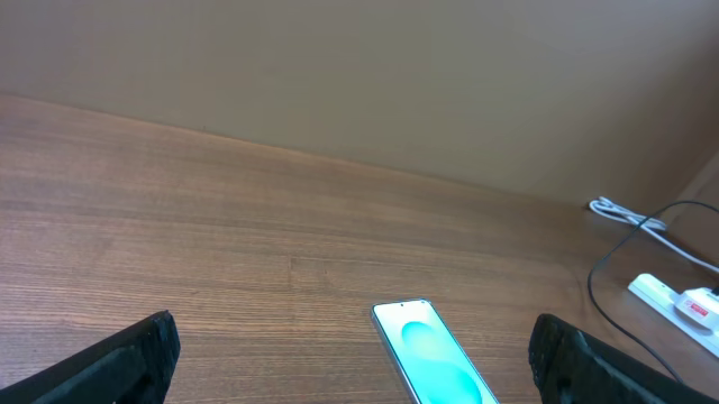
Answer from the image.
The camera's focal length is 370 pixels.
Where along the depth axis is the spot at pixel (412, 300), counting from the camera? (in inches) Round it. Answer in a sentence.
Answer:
The spot at pixel (412, 300) lies at roughly 15 inches from the camera.
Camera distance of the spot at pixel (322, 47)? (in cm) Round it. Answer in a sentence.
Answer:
In this image, the depth of the spot at pixel (322, 47) is roughly 54 centimeters.
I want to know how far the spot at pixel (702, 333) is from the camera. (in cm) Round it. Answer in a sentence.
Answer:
The distance from the camera to the spot at pixel (702, 333) is 48 centimeters.
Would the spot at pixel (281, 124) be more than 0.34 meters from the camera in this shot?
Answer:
yep
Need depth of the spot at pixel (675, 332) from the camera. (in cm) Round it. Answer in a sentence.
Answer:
The estimated depth of the spot at pixel (675, 332) from the camera is 50 centimeters.
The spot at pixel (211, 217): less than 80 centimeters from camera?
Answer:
yep
